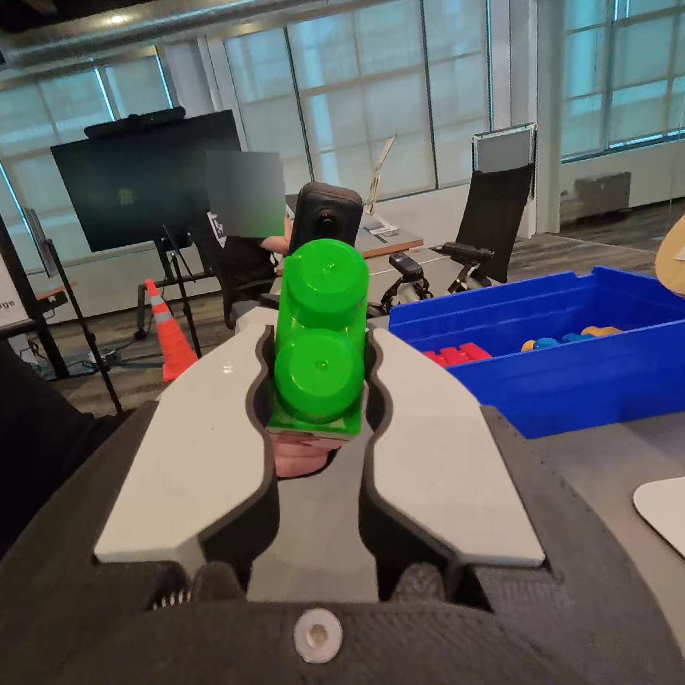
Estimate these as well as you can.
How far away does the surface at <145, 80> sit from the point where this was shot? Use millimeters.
about 4364 millimeters

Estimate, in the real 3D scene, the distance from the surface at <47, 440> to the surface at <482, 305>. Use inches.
about 20.3 inches

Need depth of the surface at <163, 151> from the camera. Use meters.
about 3.581 meters

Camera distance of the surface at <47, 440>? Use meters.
about 0.336 meters

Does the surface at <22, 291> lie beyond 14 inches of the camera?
yes

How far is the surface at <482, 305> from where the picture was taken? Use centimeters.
about 55.7 centimeters

